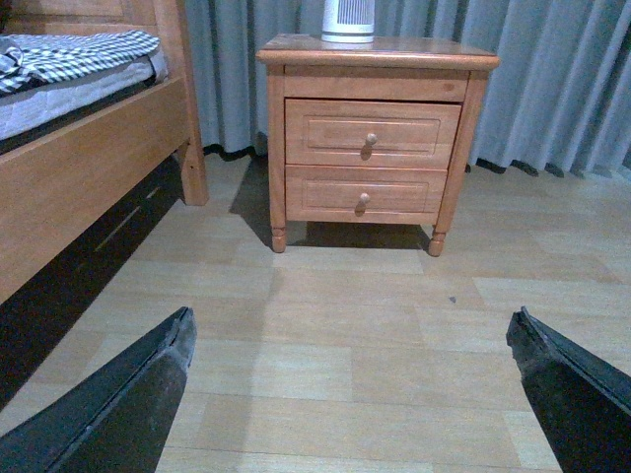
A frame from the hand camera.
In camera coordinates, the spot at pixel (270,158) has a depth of 34.1 inches.
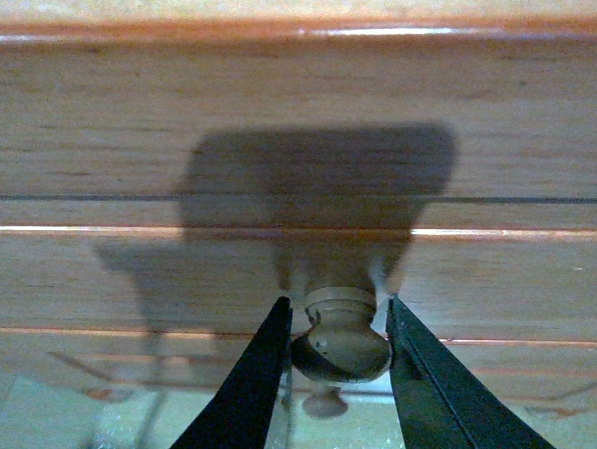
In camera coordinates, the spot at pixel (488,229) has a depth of 2.8 inches.
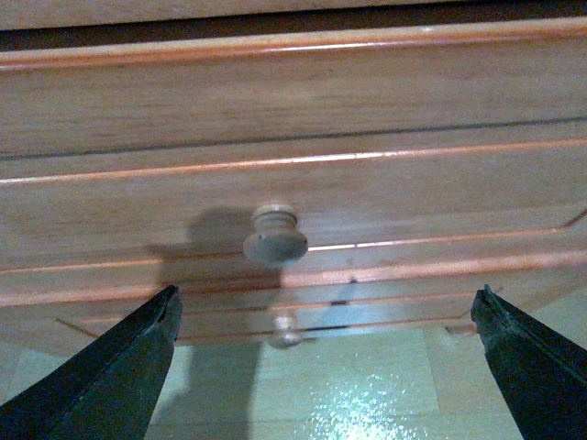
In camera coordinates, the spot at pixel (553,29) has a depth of 2.9 inches.
